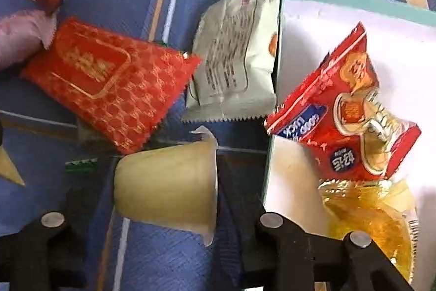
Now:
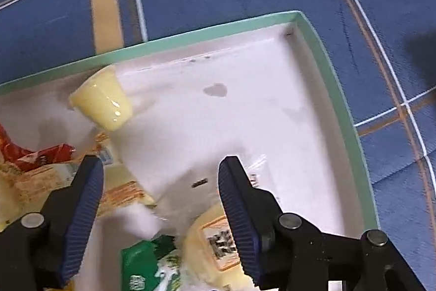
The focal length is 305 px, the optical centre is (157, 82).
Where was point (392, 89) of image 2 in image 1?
out of view
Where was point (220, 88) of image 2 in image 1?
out of view
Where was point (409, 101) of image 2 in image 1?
out of view
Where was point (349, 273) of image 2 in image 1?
on the gripper
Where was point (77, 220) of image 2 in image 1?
on the gripper
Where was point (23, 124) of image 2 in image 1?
hidden
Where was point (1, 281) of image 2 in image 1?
on the gripper
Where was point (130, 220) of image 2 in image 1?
out of view
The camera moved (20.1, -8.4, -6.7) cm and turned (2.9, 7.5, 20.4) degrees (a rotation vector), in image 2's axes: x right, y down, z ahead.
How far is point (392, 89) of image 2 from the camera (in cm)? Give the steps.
Match in image 1: out of view, so can't triangulate
Estimated depth ≈ 19.9 cm
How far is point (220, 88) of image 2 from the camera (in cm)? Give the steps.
Match in image 1: out of view, so can't triangulate
Estimated depth ≈ 23.3 cm
